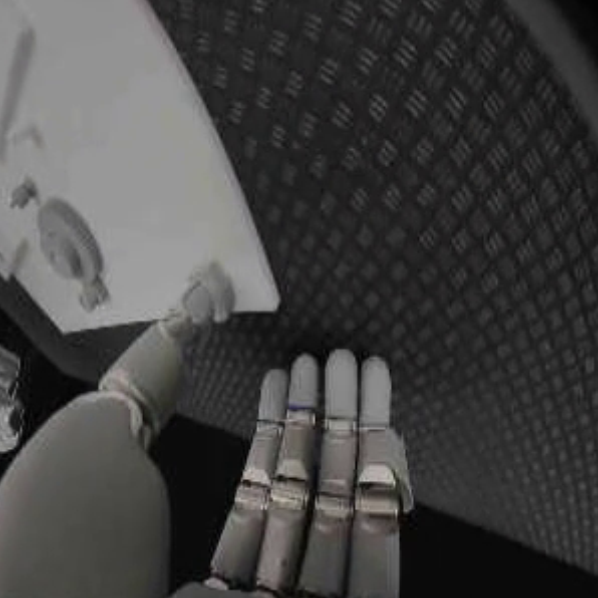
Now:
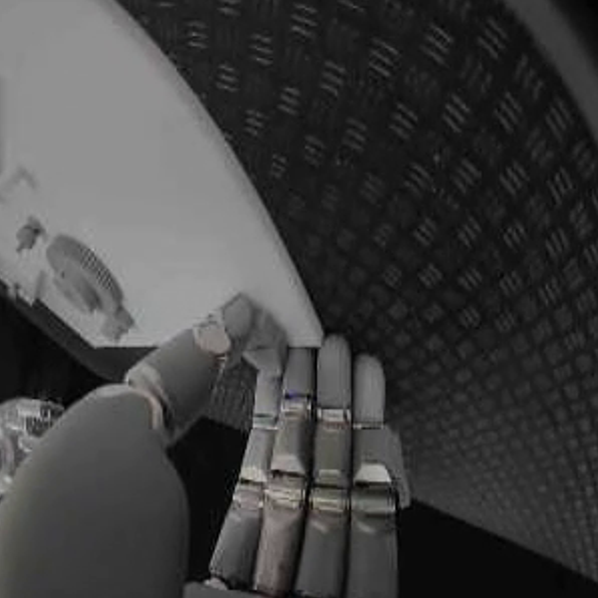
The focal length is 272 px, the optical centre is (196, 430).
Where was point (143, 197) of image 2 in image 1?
[138, 168]
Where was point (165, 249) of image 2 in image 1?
[149, 219]
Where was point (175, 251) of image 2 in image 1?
[157, 221]
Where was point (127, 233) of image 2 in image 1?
[117, 201]
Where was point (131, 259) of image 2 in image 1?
[116, 227]
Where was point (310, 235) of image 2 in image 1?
[270, 214]
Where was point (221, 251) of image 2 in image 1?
[197, 223]
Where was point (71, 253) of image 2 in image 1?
[62, 214]
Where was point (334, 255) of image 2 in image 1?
[288, 232]
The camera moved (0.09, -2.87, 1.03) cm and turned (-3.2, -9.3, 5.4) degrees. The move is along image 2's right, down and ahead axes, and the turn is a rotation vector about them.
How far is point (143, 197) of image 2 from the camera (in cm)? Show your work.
Match in image 1: (138, 168)
Lens distortion: too large to triangulate
Estimated depth ≈ 9.3 cm
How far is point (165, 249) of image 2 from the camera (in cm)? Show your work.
Match in image 1: (149, 219)
Lens distortion: too large to triangulate
Estimated depth ≈ 11.5 cm
